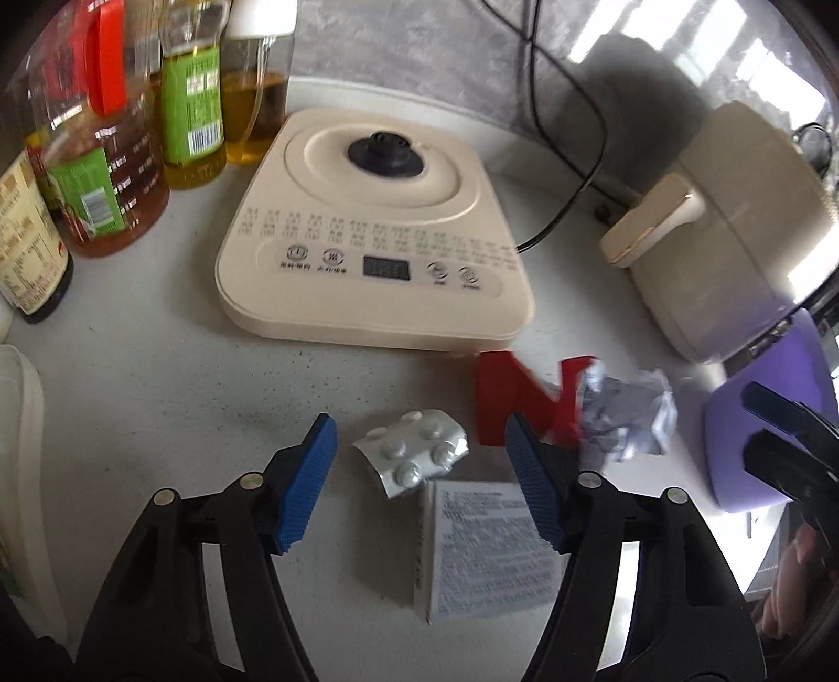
Could you tell me whether the silver blister pack would fit into a gap 5 cm wide? Answer yes or no. -> Yes
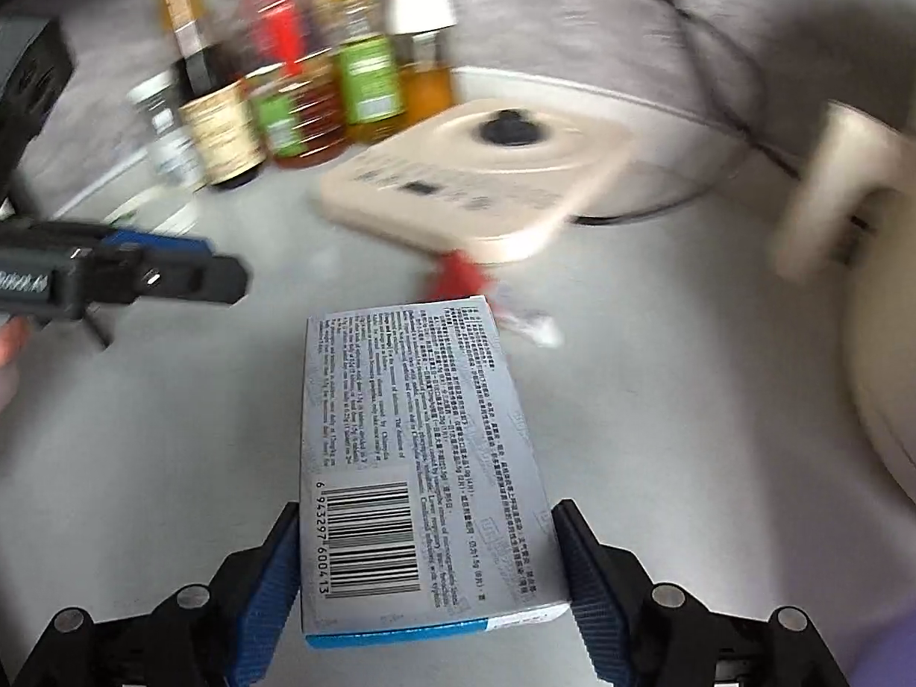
Could you tell me whether the flat white-and-blue cardboard box would fit into a gap 4 cm wide? Answer yes or no. -> No
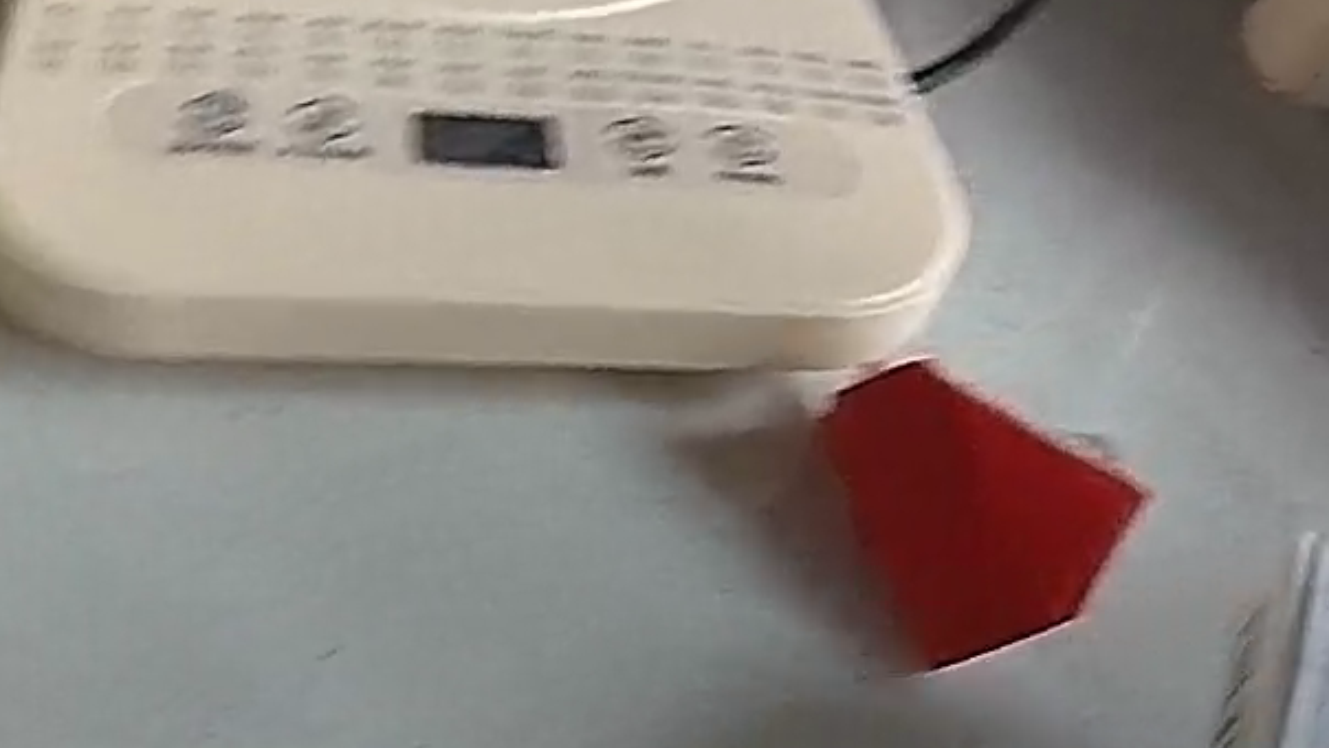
Could you tell me whether the red wrapper would fit into a gap 2 cm wide? Answer yes or no. -> No
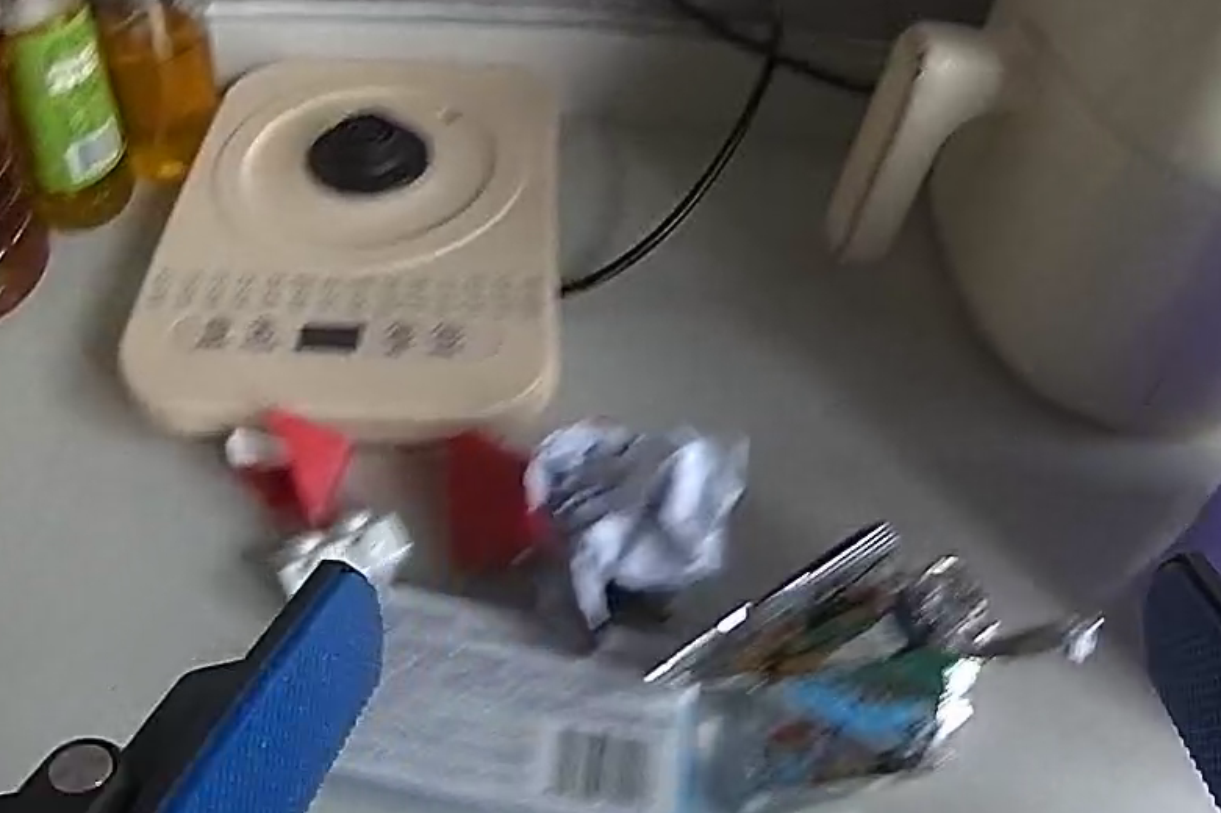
Could you tell me whether the balled blue-white paper would fit into a gap 3 cm wide? Answer yes or no. -> No
